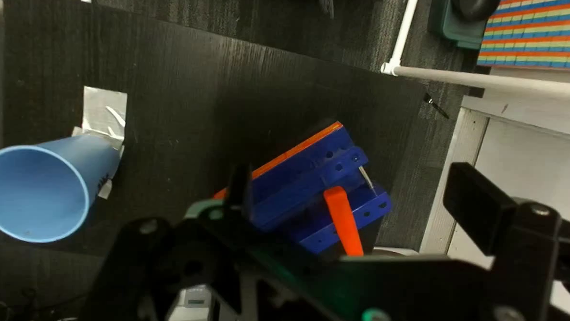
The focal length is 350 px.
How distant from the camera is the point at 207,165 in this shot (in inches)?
18.76

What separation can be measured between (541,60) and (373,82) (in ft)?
3.190

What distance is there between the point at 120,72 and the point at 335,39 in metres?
1.069

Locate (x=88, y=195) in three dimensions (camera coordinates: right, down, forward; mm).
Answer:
(-185, 33, 338)

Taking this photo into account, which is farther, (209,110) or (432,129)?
(432,129)

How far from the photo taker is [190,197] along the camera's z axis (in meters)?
0.485

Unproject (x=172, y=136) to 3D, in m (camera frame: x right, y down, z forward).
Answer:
(-0.147, -0.031, 0.466)

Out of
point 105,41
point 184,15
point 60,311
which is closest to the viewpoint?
point 105,41

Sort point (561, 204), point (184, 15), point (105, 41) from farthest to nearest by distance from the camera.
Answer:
point (184, 15)
point (561, 204)
point (105, 41)

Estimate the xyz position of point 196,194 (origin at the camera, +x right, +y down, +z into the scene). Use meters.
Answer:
(-0.120, 0.047, 0.485)

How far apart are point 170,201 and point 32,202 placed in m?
0.153

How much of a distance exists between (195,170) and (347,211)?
0.682 feet

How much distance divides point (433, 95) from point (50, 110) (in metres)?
1.421

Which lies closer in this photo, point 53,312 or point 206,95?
point 206,95

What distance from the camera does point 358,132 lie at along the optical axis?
0.481 m

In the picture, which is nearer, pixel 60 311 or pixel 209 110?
pixel 209 110

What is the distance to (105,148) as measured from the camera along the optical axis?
433 millimetres

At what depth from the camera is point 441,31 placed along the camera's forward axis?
1.351m

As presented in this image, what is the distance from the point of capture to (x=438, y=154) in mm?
1568

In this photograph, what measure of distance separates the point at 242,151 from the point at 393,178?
0.704 feet

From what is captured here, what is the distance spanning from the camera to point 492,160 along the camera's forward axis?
1.399 metres

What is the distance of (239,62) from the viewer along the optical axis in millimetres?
450

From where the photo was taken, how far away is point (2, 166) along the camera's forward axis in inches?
13.82
